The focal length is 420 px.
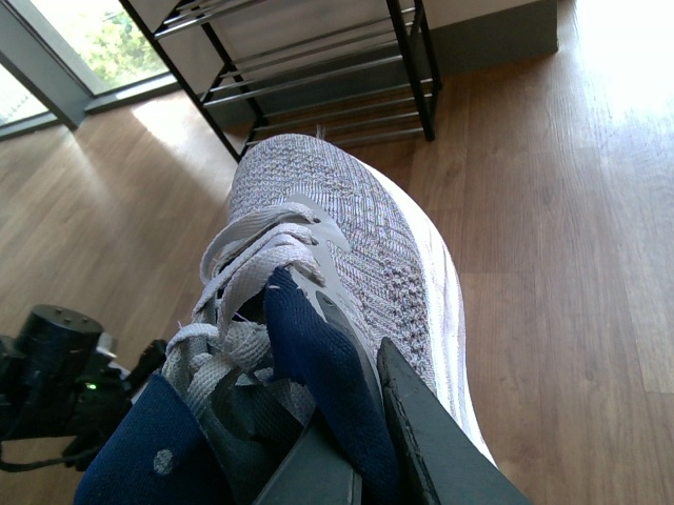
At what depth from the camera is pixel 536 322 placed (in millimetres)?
606

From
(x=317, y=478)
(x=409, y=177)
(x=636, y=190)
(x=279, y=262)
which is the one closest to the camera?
(x=317, y=478)

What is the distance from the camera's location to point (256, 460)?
91mm

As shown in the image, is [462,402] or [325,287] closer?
[325,287]

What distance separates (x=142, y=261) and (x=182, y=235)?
0.453 feet

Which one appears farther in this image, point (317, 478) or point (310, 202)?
point (310, 202)

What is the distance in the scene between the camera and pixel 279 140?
191mm

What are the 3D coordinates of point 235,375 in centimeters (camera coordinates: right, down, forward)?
(-2.3, 2.7, 9.5)

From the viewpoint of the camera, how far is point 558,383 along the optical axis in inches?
21.60

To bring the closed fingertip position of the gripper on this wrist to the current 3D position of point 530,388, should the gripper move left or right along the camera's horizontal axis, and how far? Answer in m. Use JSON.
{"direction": "right", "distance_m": 0.250}

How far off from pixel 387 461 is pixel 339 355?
0.059 ft

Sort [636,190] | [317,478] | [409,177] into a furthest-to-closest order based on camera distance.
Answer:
[409,177] → [636,190] → [317,478]

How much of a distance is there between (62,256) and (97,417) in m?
1.22

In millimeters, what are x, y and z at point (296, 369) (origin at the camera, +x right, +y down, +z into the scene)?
(-8, 21, 77)

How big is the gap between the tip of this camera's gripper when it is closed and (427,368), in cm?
2.7

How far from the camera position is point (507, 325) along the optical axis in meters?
0.62

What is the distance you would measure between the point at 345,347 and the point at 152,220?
1.40 meters

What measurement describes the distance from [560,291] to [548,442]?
0.715ft

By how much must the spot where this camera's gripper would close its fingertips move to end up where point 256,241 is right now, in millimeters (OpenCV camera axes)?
(-32, -27, 24)

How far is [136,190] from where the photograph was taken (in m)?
1.50

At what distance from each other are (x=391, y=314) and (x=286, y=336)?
0.173ft

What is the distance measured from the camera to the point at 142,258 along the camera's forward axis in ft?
4.02

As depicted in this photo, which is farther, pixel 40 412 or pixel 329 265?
pixel 40 412

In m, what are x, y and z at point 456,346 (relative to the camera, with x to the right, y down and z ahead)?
(0.039, 0.029, 0.137)

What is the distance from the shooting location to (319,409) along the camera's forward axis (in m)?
0.07

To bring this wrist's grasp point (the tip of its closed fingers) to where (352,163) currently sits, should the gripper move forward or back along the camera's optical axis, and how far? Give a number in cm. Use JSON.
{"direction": "forward", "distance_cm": 7.2}

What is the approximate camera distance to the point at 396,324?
123mm
